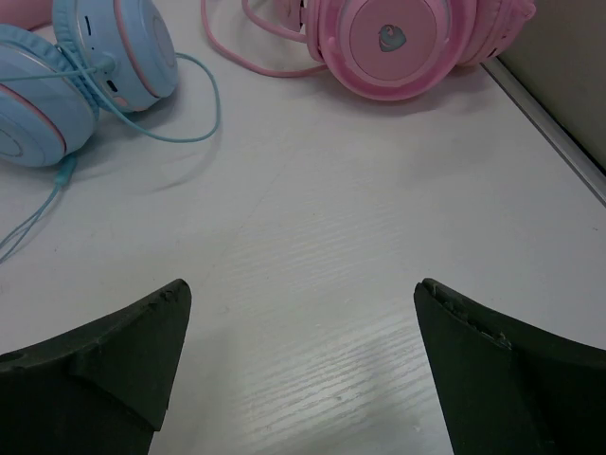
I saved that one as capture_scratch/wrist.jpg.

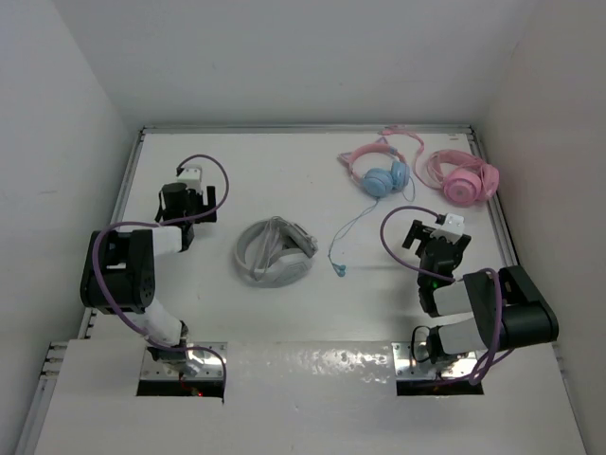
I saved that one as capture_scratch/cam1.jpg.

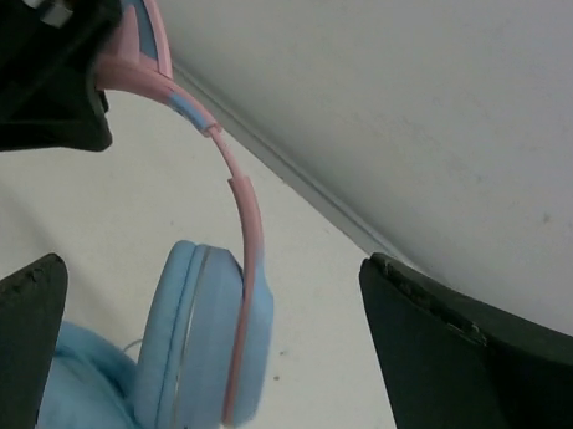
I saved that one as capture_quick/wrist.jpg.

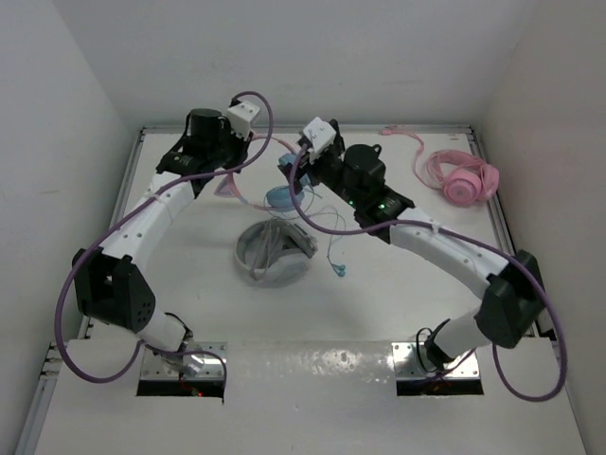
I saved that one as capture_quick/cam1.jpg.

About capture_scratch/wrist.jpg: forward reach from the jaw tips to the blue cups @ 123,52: 146 millimeters
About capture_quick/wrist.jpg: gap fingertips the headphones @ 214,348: 68 millimeters
